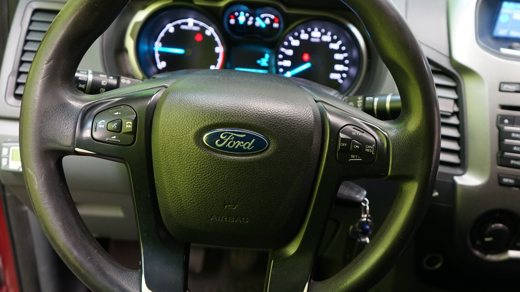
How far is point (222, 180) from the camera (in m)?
0.49
